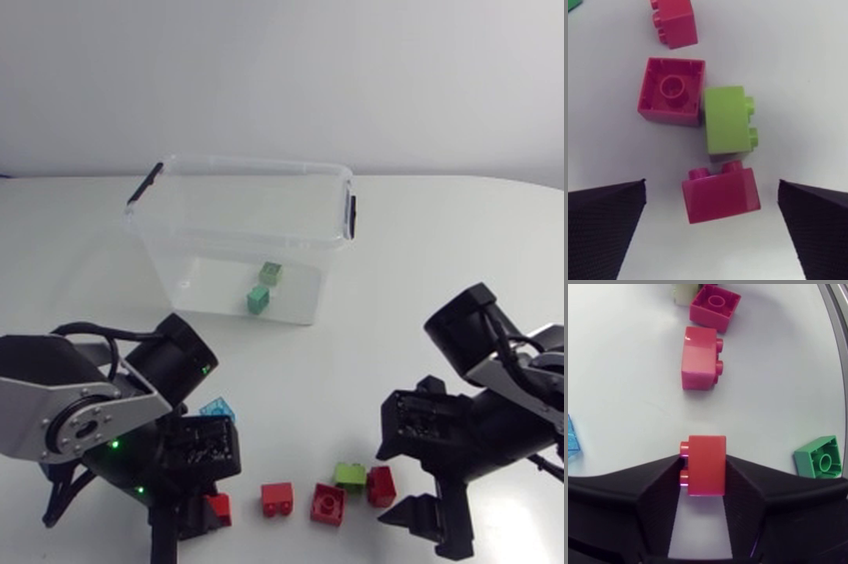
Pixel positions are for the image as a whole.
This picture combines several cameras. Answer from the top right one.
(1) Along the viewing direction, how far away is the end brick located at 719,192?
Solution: 10.5 centimetres
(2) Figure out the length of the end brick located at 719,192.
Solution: 3.2 centimetres
